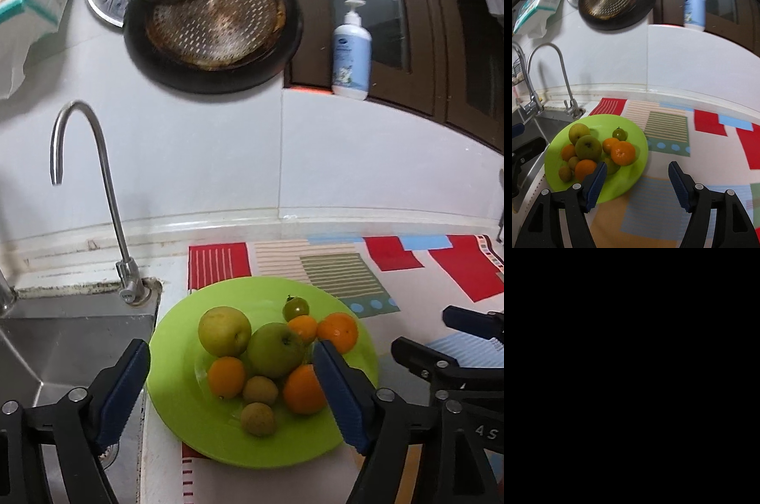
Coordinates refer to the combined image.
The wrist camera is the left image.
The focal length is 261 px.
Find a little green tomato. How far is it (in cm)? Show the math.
Pixel: (296, 308)
Opposite edges: (282, 311), (307, 303)
Size in the image = sqrt((307 - 282)^2 + (311 - 303)^2) = 26 px
True size: about 2.8 cm
Distance from the camera = focal length * true size / size in the image = 261 * 2.8 / 26 = 28.1 cm
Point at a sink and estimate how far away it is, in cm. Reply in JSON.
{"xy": [22, 359], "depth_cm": 25.7}
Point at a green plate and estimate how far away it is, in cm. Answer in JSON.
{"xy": [183, 427], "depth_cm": 17.3}
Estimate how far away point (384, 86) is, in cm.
32.7
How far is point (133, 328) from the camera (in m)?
0.31
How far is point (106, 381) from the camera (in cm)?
8.0
